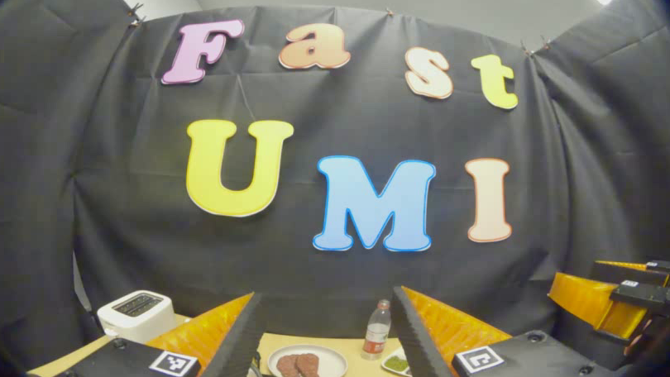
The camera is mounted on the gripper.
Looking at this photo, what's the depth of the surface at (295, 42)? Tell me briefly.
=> Somewhere near 31.2 in.
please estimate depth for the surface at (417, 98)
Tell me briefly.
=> 31.1 in, roughly.
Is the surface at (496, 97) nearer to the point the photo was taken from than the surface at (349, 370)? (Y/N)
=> N
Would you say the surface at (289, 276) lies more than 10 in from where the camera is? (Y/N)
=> Y
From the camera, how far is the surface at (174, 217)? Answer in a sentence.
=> I'd say 29.2 in.
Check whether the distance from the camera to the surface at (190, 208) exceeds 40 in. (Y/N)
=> N
